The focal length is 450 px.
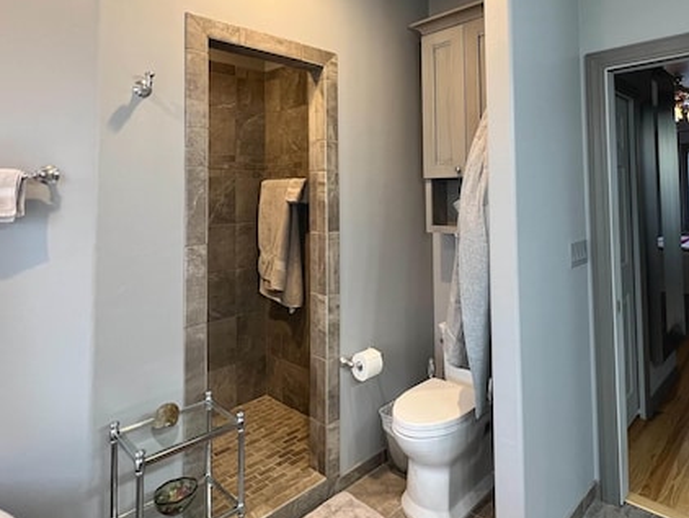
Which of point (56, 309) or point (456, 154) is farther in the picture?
point (456, 154)

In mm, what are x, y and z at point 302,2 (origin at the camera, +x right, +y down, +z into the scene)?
(-180, -1202, 2088)

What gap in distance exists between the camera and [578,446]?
1.95 m

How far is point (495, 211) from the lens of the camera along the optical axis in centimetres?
160

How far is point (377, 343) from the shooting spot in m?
2.46

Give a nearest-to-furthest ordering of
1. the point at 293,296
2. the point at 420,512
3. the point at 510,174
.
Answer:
the point at 510,174 < the point at 420,512 < the point at 293,296

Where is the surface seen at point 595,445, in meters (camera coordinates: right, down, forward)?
(1.24, 0.91, 2.07)

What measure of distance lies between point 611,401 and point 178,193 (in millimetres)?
2134

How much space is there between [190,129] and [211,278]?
5.16 ft

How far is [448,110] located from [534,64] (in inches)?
28.5

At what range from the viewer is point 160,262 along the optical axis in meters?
1.78

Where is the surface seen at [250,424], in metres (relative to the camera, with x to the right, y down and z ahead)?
(-0.59, 1.09, 3.13)

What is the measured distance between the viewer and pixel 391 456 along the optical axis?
8.22ft

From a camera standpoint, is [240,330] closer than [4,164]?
No

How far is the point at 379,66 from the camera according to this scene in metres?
2.40

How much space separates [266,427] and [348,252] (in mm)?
1439

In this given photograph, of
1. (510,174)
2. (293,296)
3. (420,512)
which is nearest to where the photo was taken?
(510,174)

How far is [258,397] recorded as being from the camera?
11.4 feet

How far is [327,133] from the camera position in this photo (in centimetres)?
219

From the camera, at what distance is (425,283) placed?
8.87 feet

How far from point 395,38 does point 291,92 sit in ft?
3.07

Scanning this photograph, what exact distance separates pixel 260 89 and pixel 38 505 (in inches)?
106
